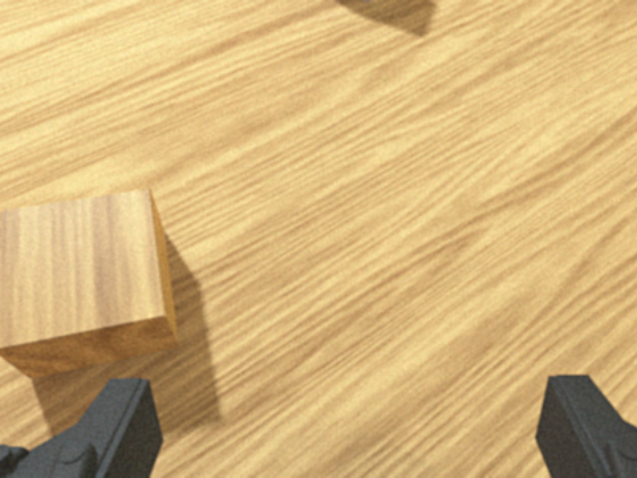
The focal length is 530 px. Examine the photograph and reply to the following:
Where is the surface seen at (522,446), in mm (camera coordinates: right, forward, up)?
(65, 168, -67)

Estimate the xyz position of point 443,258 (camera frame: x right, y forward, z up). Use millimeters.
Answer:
(48, 201, -7)

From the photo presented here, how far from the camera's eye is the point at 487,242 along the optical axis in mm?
206

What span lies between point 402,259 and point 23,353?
0.126m

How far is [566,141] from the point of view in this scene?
0.238 meters

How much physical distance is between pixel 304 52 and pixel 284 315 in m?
0.135

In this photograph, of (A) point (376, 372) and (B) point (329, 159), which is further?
(B) point (329, 159)

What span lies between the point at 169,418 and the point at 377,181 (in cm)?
11.8

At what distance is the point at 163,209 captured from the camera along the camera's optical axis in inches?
7.98

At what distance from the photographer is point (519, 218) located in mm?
214

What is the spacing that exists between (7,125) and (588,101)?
0.259m

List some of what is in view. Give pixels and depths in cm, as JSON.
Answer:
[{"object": "block", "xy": [82, 283], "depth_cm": 15.7}]

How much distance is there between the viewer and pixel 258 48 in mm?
252

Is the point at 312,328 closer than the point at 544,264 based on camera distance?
Yes

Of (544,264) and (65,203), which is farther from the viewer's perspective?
(544,264)

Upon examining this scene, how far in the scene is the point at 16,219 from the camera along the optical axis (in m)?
0.166

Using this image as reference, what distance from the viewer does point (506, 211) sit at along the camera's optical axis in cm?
21.5

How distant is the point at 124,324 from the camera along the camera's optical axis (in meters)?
0.151
